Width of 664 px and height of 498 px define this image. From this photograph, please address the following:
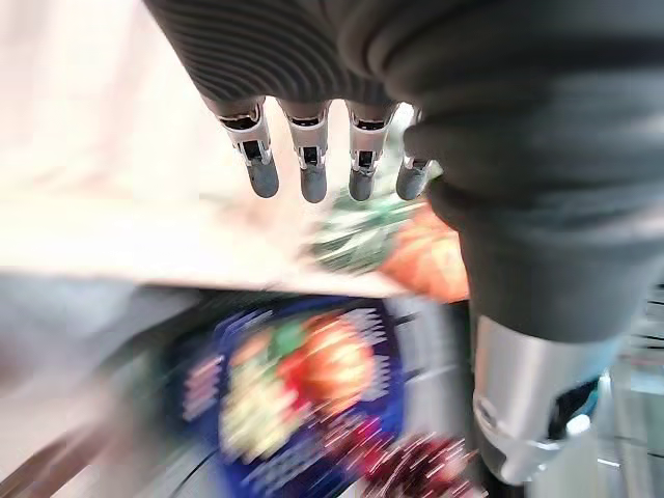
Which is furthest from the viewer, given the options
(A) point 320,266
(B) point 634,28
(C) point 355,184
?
(A) point 320,266

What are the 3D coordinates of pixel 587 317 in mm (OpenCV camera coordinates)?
(47, 9, 62)

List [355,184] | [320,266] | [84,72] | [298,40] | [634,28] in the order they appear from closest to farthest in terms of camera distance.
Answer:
[634,28] < [298,40] < [355,184] < [84,72] < [320,266]

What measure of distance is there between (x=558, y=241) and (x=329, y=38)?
0.06m

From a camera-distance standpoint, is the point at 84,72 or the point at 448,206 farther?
the point at 84,72

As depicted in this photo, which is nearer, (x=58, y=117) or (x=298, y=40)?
(x=298, y=40)

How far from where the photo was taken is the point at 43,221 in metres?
0.23

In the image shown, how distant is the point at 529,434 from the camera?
0.254 feet

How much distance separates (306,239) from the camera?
373mm

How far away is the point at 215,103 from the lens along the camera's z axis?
95 mm

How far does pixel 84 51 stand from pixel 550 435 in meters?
0.40

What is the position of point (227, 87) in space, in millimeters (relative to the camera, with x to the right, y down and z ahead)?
(-28, -47, 84)

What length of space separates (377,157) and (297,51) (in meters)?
0.09

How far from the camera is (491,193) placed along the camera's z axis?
5.8 centimetres

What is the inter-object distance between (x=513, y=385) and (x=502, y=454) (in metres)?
0.02

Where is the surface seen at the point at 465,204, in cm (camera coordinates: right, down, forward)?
(2.5, -1.2, 6.3)

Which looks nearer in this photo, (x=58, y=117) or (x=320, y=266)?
(x=58, y=117)

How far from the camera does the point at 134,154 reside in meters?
0.33

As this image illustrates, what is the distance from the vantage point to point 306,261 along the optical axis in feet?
1.26

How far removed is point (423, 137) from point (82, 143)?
1.186 ft

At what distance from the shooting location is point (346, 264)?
17.61 inches

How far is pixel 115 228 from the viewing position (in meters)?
0.27

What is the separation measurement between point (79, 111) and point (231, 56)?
321 millimetres
